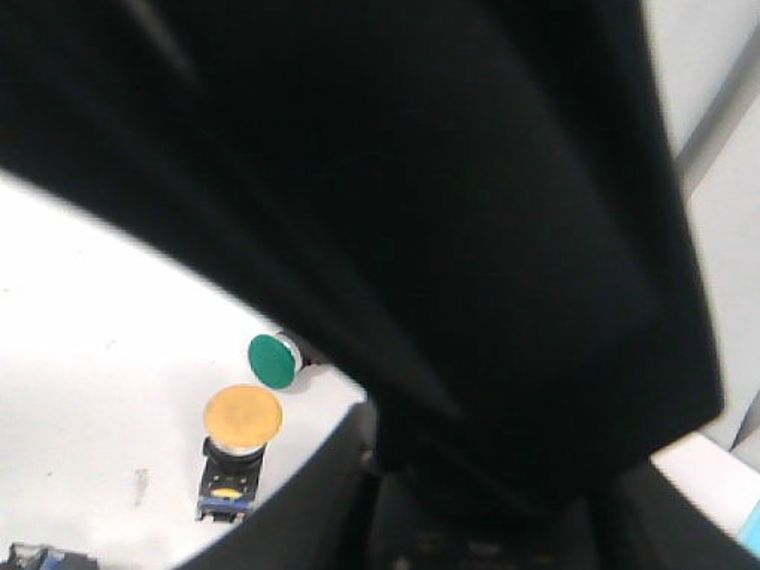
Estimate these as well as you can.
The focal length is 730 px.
(1) What's the green button at (271, 357)'s width?
Solution: around 3.8 centimetres
(2) How wide does the hand have to open to take the yellow button at (244, 415)?
Solution: around 3.6 centimetres
(3) In this picture, how far from the camera is the yellow button at (244, 415)?
Solution: around 37.1 centimetres
